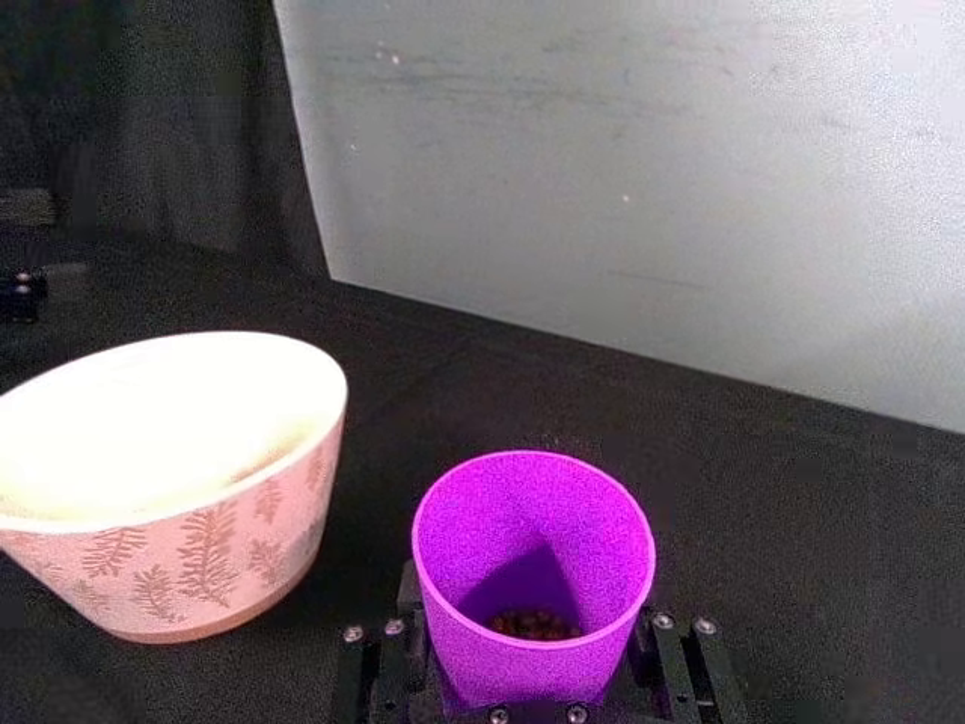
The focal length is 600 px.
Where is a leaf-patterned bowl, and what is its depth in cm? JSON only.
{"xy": [183, 545], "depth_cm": 18.0}
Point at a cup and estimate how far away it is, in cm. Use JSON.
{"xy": [520, 521], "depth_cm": 15.9}
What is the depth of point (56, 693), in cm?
20.7
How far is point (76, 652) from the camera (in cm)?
22.1
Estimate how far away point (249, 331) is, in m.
0.469
